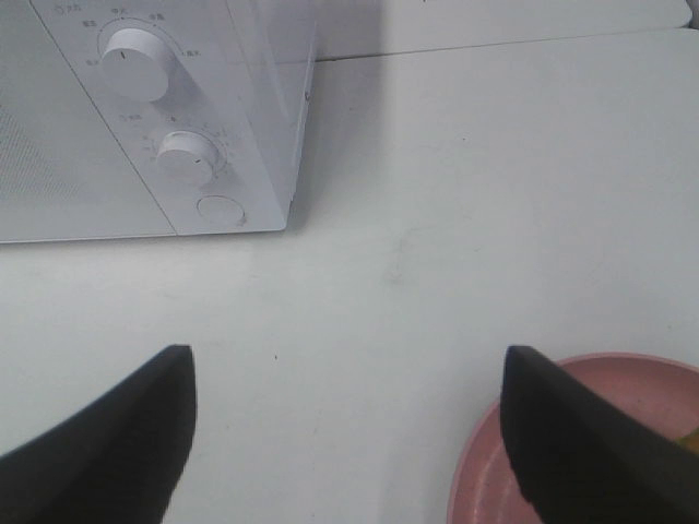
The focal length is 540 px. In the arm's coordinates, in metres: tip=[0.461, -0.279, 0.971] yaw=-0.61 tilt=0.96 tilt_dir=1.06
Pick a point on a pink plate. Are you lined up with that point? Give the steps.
Pink plate: at (656, 390)
Where the gripper would land if lowered straight down: (397, 519)
Error right in the image ~ 0.156 m
Error up in the image ~ 0.064 m
Image right, in the arm's axes = (cos(yaw), sin(yaw)) = (cos(-0.61), sin(-0.61)) = (0.820, -0.573)
Image up, in the arm's axes = (-sin(yaw), cos(yaw)) = (0.573, 0.820)
Move = error right * image right + error up * image up = 0.156 * (0.820, -0.573) + 0.064 * (0.573, 0.820) = (0.165, -0.037) m
Goal = tip + move = (0.461, -0.279) + (0.165, -0.037) = (0.626, -0.316) m
Length of the move = sqrt(0.165**2 + (-0.037)**2) = 0.169 m
Lined up (within 0.02 m)? 0.169 >= 0.02, so no
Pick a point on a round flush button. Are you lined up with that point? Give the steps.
Round flush button: at (220, 210)
Where the gripper would land if lowered straight down: (397, 519)
Error right in the image ~ -0.122 m
Error up in the image ~ 0.209 m
Image right, in the arm's axes = (cos(yaw), sin(yaw)) = (cos(-0.61), sin(-0.61)) = (0.820, -0.573)
Image up, in the arm's axes = (-sin(yaw), cos(yaw)) = (0.573, 0.820)
Move = error right * image right + error up * image up = -0.122 * (0.820, -0.573) + 0.209 * (0.573, 0.820) = (0.020, 0.241) m
Goal = tip + move = (0.461, -0.279) + (0.020, 0.241) = (0.481, -0.038) m
Length of the move = sqrt(0.020**2 + 0.241**2) = 0.242 m
Lined up (within 0.02 m)? 0.242 >= 0.02, so no
